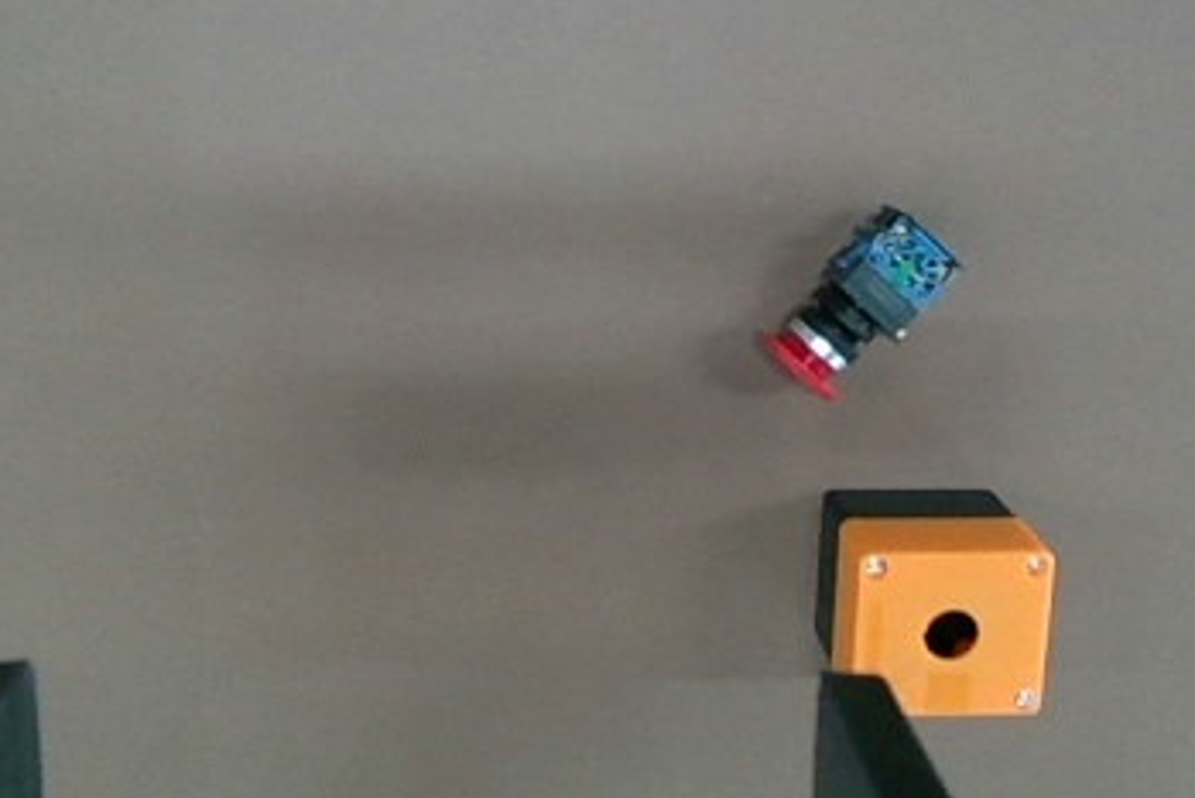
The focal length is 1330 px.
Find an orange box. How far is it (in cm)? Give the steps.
Location: (939, 587)
Endpoints: (936, 491), (936, 714)
Size in pixels = 714 - 491 = 223 px
Actual size: about 9.0 cm
Depth = focal length * actual size / size in pixels = 1330 * 9.0 / 223 = 53.7 cm
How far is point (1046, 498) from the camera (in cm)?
57.8
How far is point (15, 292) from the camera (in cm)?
55.3
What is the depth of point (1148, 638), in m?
0.592
